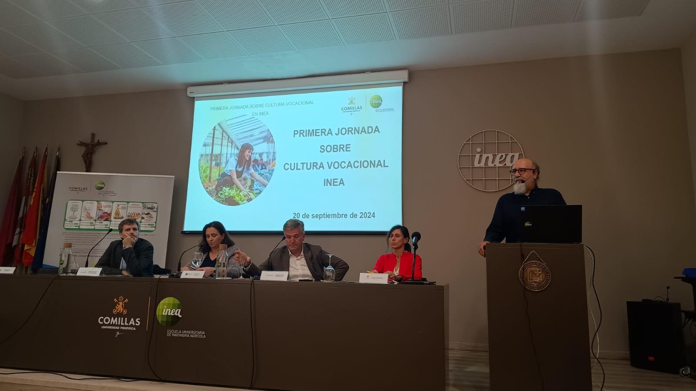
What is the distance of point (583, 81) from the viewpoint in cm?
444

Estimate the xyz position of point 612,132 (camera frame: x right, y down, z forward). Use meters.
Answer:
(2.52, -0.60, 4.30)

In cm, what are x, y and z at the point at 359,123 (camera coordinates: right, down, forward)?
(12, -78, 488)

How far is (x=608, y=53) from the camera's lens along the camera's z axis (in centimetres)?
441

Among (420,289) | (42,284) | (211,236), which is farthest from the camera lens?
(211,236)

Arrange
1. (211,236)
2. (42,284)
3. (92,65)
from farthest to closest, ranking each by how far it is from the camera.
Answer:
(92,65), (211,236), (42,284)

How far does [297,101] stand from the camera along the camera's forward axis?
5137mm

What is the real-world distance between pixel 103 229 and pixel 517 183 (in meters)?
4.39

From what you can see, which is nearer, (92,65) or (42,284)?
(42,284)

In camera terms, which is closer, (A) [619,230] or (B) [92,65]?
(A) [619,230]

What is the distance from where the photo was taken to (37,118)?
5.94 metres

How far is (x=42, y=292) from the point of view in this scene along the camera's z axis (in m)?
2.90

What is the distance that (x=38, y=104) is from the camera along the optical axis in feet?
19.6

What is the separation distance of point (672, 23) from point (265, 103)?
4.01m

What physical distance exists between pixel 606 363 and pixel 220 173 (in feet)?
13.9

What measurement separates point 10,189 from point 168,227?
247 cm

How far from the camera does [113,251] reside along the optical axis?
343cm

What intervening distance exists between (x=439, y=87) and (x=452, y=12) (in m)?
1.08

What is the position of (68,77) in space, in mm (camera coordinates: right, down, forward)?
(-3302, -1403, 5344)

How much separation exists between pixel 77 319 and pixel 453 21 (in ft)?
12.0

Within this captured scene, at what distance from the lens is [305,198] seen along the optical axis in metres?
4.89

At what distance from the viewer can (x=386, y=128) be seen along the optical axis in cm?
480

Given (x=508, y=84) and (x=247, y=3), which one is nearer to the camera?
(x=247, y=3)
